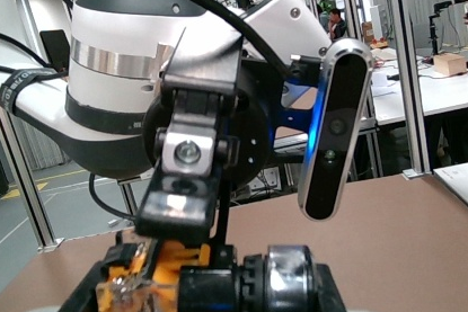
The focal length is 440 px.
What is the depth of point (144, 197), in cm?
14.1
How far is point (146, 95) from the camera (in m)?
0.28
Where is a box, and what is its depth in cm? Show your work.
Position in the image: (448, 63)
Endpoints: (434, 66), (466, 61)
Size in the image = sqrt((466 - 434)^2 + (66 - 61)^2) = 32 px
Real size: about 17.8 cm
Depth = focal length * real size / size in the image = 440 * 17.8 / 32 = 244.8 cm
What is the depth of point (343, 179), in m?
0.23
